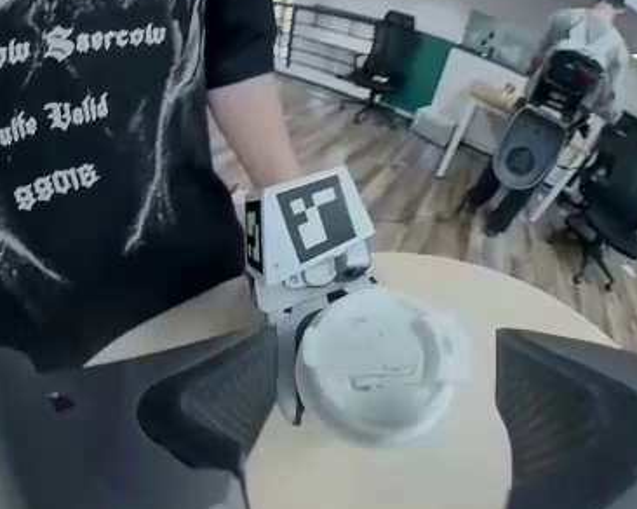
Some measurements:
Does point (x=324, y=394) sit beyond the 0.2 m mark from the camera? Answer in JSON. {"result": false}
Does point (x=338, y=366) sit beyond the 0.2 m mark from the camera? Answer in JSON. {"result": false}
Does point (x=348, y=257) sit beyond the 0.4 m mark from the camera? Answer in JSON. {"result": false}
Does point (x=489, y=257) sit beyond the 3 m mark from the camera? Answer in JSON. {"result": false}
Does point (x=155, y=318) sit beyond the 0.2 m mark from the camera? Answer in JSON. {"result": true}
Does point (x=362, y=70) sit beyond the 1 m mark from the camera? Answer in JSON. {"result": true}
